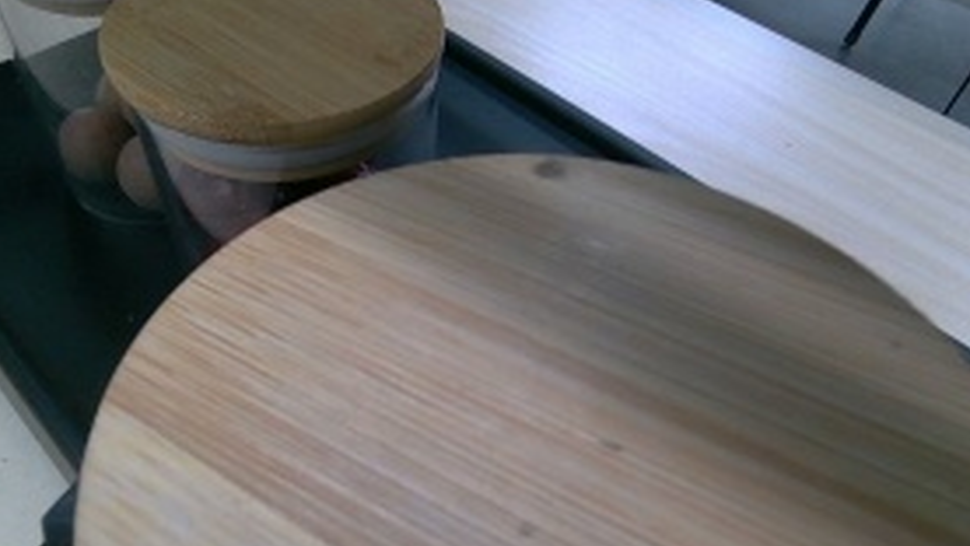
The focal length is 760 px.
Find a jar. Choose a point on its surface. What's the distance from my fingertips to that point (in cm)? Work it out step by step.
Where the fingertips would meet: pixel (486, 418), depth: about 11.2 cm
Jar: pixel (271, 50), depth: about 14.5 cm
Forward = object depth - fingertip depth = 14.5 - 11.2 = 3.3 cm
Right of the fingertips: about -3.8 cm
Down from the fingertips: about -6.8 cm
Total distance = sqrt(forward^2 + right^2 + down^2) = sqrt(3.3^2 + (-3.8)^2 + (-6.8)^2) = 8.5 cm
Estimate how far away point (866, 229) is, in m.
0.27
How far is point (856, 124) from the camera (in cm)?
30.7
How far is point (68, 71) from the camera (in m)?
0.20
